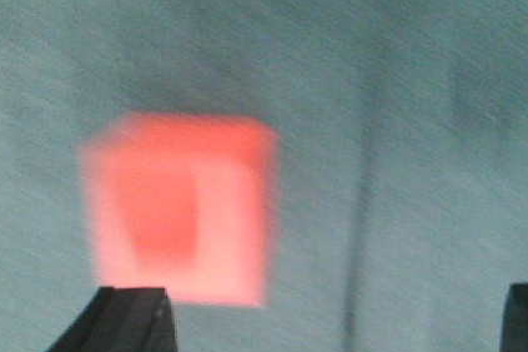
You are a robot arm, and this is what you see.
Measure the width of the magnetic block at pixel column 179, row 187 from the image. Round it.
Approximately 5 cm.
